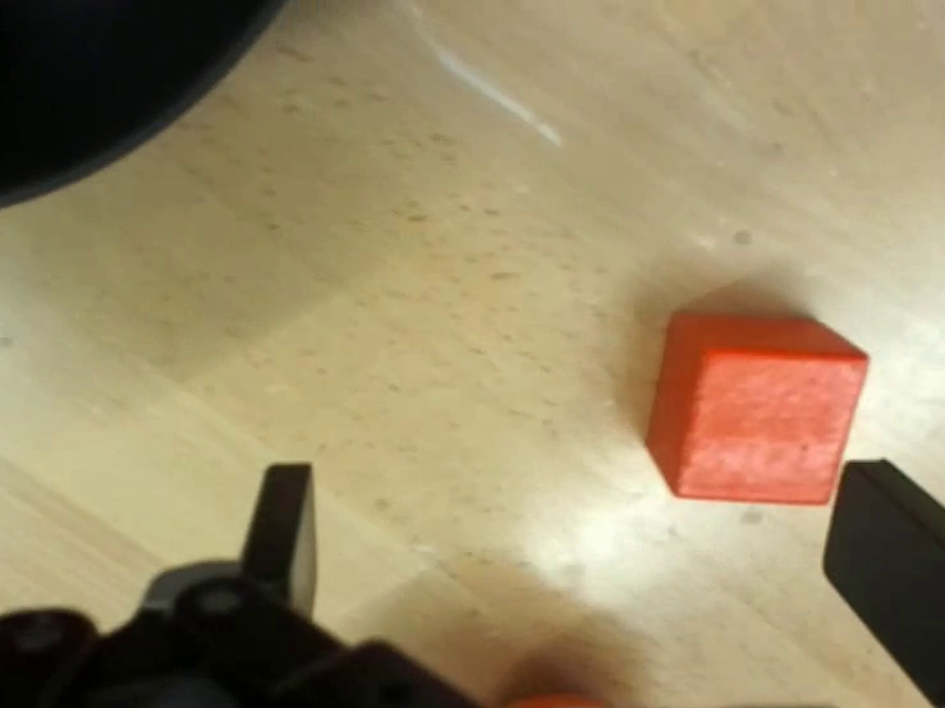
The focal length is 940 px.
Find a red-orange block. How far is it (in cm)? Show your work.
Position in the image: (762, 375)
Edge pixels: (655, 402), (853, 416)
Size in the image = √((853 - 655)² + (416 - 402)²) = 198 px
Real size ≈ 4.3 cm
Distance = focal length × real size / size in the image = 940 × 4.3 / 198 = 20.4 cm
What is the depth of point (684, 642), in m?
0.263
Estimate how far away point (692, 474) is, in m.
0.211
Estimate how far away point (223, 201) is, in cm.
21.1
